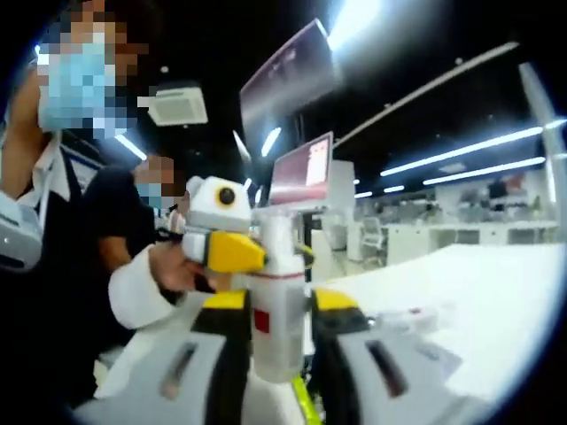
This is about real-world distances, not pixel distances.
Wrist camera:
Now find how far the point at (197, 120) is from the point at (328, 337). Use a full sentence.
The distance separating the point at (328, 337) and the point at (197, 120) is roughly 10.9 feet.
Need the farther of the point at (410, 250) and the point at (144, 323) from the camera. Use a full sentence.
Of the pair the point at (410, 250) and the point at (144, 323), the one farther out is the point at (410, 250).
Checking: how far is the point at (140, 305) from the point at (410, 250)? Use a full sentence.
The point at (410, 250) lies at a distance from the point at (140, 305) of about 9.6 feet.
